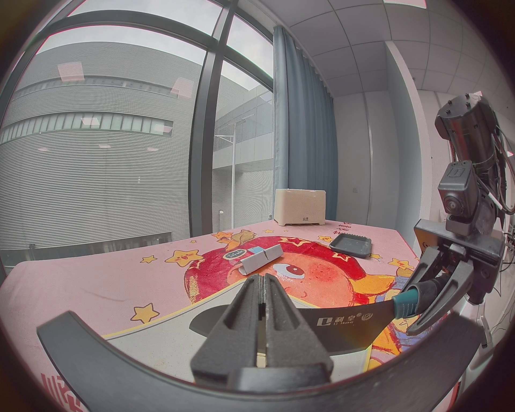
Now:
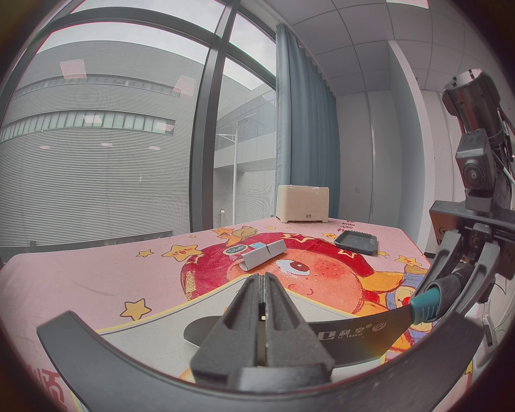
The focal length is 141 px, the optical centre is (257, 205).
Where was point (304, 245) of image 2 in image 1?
[300, 248]
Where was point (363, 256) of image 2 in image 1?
[356, 259]
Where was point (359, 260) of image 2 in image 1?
[352, 263]
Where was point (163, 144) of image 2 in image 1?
[162, 145]
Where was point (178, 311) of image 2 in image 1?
[184, 314]
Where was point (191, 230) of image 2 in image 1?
[191, 232]
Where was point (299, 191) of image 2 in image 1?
[297, 194]
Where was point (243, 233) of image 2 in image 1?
[242, 237]
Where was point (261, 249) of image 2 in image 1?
[259, 254]
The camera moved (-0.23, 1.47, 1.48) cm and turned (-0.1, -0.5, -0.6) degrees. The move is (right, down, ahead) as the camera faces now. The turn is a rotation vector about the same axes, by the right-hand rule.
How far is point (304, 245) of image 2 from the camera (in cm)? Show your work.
Match in image 1: (300, 248)
Lens distortion: small
Corrected for the turn = (300, 248) rotated by (0.1, 0.5, 0.6) degrees = (301, 248)
Disparity in x = 301 − 304 = -3 px, too small to triangulate
Estimated depth ≈ 34.1 cm
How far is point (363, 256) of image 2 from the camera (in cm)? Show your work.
Match in image 1: (356, 259)
Lens distortion: too large to triangulate
Estimated depth ≈ 25.9 cm
